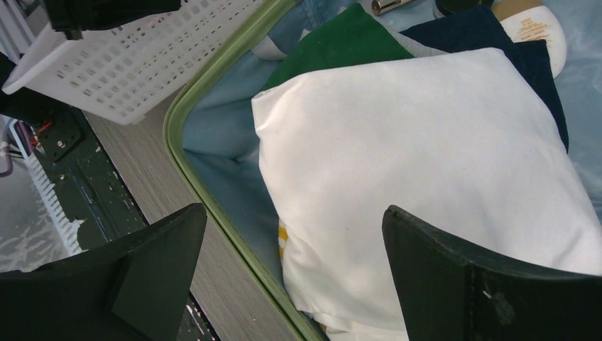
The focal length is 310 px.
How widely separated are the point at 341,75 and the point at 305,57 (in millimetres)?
55

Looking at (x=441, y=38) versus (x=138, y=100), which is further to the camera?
(x=138, y=100)

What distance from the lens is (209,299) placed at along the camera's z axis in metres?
0.379

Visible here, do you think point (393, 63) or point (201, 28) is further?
point (201, 28)

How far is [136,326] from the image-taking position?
0.088 metres

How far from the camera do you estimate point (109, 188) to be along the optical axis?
450 mm

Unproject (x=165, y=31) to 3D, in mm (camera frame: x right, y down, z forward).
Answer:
(-128, -138, 295)

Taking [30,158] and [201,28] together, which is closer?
[201,28]

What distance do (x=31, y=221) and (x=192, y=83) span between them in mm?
390

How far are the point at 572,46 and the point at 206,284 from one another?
485mm

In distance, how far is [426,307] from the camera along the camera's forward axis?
100mm

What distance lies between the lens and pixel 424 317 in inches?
4.00

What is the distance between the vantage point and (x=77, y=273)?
0.067m

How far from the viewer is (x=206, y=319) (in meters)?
0.376

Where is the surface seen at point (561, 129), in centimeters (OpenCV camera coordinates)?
(23.8, -4.0, 27.3)

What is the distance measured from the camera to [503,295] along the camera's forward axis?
0.205 feet

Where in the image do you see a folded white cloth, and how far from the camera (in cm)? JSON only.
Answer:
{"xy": [426, 143], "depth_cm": 22.8}

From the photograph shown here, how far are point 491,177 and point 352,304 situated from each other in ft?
0.444
